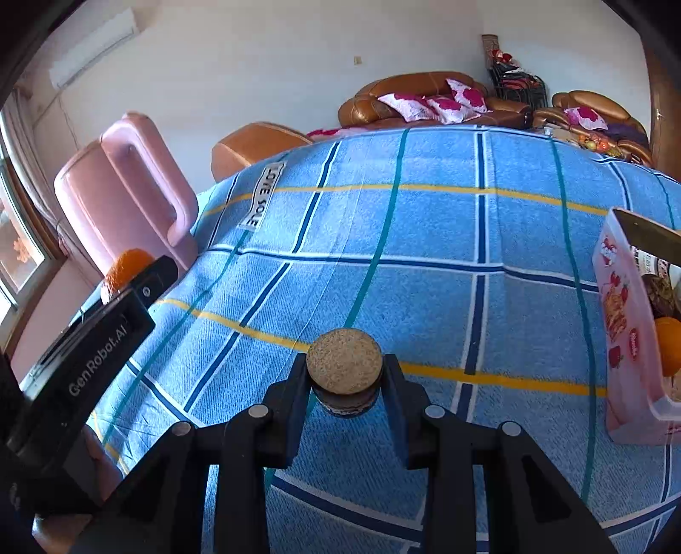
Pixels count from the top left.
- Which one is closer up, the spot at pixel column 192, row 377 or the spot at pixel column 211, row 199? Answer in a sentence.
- Of the spot at pixel column 211, row 199 and the spot at pixel column 192, row 377, the one nearer the lens is the spot at pixel column 192, row 377.
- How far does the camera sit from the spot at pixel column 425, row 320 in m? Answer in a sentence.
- From the lens, the spot at pixel column 425, row 320 is about 0.149 m away.
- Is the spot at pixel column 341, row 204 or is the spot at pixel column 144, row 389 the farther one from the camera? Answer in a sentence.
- From the camera's viewpoint, the farther of the spot at pixel column 341, row 204 and the spot at pixel column 144, row 389 is the spot at pixel column 341, row 204.
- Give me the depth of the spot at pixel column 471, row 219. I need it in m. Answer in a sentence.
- The range from the camera to the spot at pixel column 471, row 219 is 0.188 m.
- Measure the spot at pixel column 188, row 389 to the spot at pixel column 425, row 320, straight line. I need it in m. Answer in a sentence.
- The spot at pixel column 188, row 389 and the spot at pixel column 425, row 320 are 0.169 m apart.
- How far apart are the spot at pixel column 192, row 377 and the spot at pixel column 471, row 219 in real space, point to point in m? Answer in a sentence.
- A straight line from the spot at pixel column 192, row 377 to the spot at pixel column 471, row 219 would be 0.249 m long.
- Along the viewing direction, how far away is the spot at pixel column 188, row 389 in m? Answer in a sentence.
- Measured from the camera, the spot at pixel column 188, row 389 is 0.155 m away.
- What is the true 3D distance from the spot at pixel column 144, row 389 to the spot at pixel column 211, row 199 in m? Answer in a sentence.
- The estimated distance from the spot at pixel column 211, row 199 to the spot at pixel column 144, row 389 is 0.305 m.
